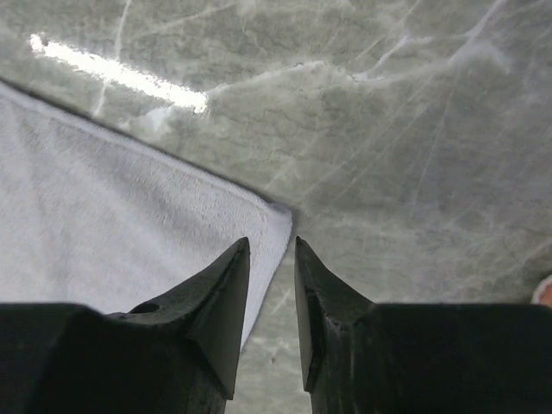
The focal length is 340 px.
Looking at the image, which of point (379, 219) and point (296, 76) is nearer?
point (296, 76)

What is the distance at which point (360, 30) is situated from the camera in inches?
5.06

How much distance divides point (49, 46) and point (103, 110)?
32mm

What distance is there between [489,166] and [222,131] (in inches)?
4.85

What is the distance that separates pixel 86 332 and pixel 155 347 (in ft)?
0.044

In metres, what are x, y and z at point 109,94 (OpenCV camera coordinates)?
(-0.080, -0.051, 0.155)

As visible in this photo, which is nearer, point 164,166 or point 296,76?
point 296,76

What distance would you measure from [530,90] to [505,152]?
0.027 metres

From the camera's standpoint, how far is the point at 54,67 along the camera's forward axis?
0.151m

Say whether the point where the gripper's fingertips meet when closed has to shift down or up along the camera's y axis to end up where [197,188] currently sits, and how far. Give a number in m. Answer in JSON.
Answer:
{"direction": "up", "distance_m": 0.027}

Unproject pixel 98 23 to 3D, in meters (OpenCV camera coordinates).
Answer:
(-0.076, -0.075, 0.138)

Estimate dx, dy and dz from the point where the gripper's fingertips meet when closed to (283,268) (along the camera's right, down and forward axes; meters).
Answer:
(0.006, 0.019, 0.054)

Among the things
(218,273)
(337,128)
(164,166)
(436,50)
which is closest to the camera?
(218,273)

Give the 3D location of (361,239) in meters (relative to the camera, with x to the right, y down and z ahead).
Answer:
(0.043, 0.018, 0.184)

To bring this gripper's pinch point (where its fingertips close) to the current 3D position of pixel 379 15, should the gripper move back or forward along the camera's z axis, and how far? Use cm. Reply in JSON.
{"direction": "back", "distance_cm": 2.4}

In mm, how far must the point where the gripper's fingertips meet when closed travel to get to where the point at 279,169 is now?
40

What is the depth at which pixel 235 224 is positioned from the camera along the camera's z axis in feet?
0.618

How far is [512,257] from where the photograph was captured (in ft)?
0.585

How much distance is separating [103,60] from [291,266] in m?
0.141

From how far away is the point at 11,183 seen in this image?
191 mm

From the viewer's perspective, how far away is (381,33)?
12.8cm

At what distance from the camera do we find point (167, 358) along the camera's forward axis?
5.3 centimetres

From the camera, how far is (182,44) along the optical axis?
139 millimetres

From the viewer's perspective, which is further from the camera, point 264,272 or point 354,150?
point 264,272

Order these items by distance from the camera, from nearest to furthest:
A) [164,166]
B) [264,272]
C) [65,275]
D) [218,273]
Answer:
[218,273] → [164,166] → [264,272] → [65,275]

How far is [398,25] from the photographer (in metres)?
0.126

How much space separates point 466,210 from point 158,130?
155 millimetres
